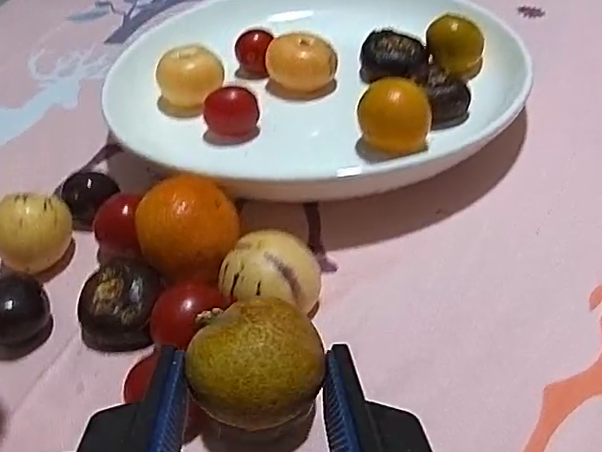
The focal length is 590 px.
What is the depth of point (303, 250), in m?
0.232
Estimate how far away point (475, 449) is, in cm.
17.8
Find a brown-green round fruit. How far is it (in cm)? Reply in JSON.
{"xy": [255, 361], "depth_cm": 11.3}
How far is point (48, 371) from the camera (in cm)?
23.2
